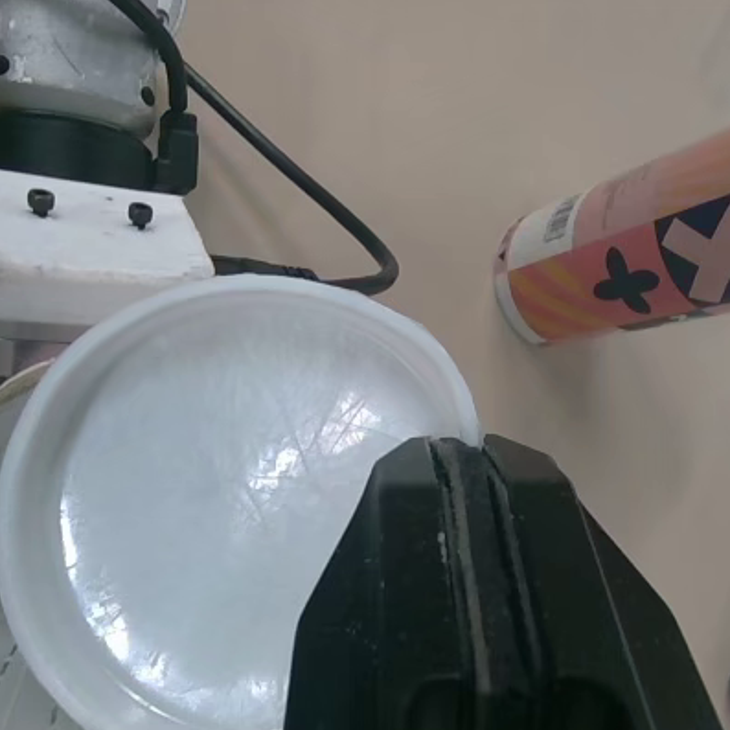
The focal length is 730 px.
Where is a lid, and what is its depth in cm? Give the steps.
Pixel: (212, 517)
Endpoints: (76, 719), (331, 289)
Size in the image = sqrt((331 - 76)**2 + (719 - 289)**2) = 500 px
Real size ~ 6.9 cm
Distance from the camera = focal length * real size / size in the image = 730 * 6.9 / 500 = 10.1 cm
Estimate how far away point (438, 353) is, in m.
0.109
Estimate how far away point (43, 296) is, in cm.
14.8
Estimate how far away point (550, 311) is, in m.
0.331
